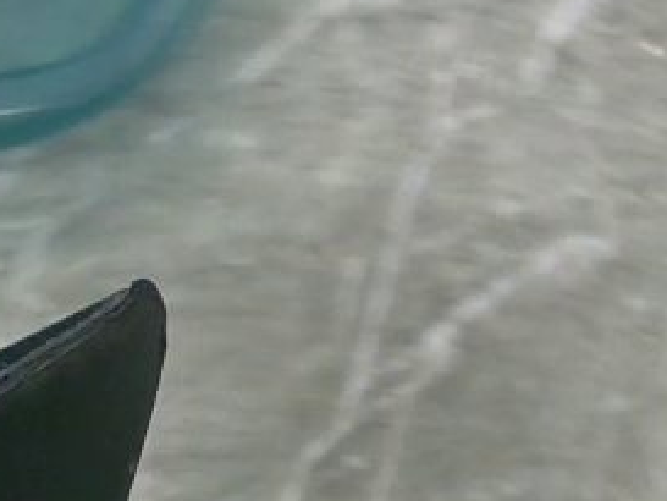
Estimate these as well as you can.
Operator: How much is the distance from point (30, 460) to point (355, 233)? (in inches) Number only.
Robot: 10.7
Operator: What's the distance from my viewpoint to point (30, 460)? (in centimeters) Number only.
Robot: 11.3
